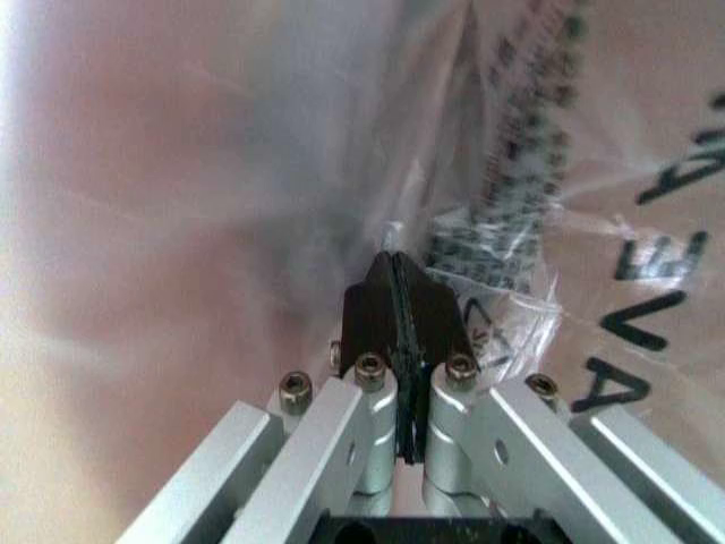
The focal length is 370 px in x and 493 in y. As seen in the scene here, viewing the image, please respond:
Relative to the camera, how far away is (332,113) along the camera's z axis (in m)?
0.161

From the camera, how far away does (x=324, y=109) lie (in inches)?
6.27

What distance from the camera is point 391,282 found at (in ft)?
0.429

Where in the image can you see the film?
(511, 171)

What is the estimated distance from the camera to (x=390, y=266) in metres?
0.139

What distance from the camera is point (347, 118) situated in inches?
6.44

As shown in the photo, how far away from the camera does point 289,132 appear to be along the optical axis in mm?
156
